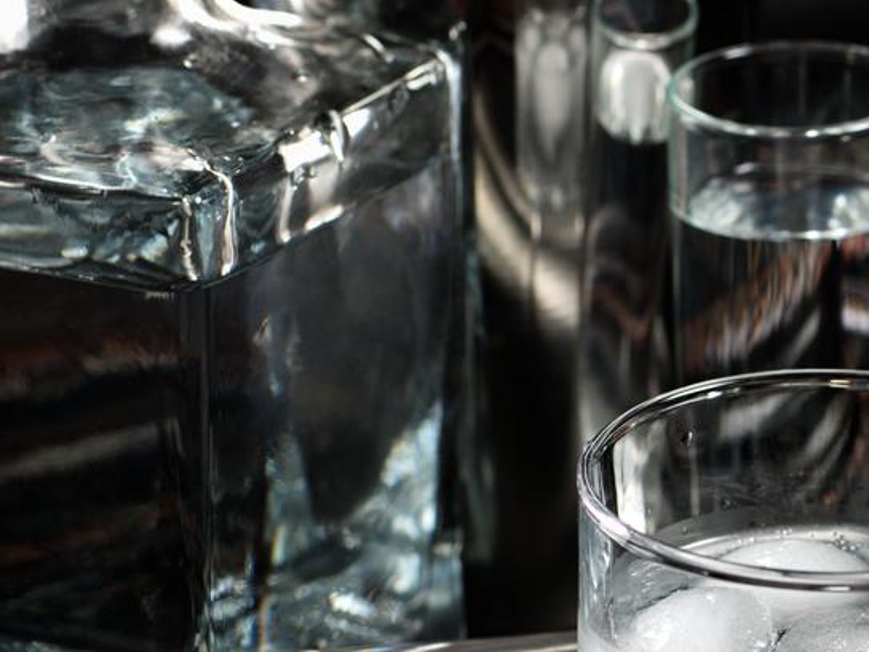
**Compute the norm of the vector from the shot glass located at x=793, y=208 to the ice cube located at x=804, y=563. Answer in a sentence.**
The Euclidean distance from the shot glass located at x=793, y=208 to the ice cube located at x=804, y=563 measures 144 mm.

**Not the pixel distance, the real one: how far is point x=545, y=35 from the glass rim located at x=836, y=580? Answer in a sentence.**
The Euclidean distance from point x=545, y=35 to the glass rim located at x=836, y=580 measures 184 mm.

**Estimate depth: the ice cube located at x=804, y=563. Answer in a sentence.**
The depth at the ice cube located at x=804, y=563 is 540 mm.

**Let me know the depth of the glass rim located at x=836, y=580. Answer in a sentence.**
From the lens, the glass rim located at x=836, y=580 is about 499 mm away.

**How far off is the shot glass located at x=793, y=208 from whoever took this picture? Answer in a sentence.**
The shot glass located at x=793, y=208 is at a depth of 672 mm.

